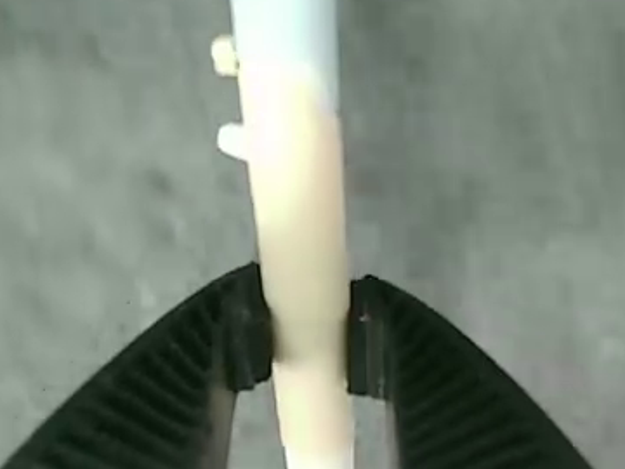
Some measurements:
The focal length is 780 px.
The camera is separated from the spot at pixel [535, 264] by 13.5 cm.
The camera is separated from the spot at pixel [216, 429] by 10.2 cm.
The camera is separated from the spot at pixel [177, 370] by 10.7 cm.
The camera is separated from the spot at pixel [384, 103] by 11.9 cm.
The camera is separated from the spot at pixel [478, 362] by 10.8 cm.
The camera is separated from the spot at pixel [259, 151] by 10.8 cm.
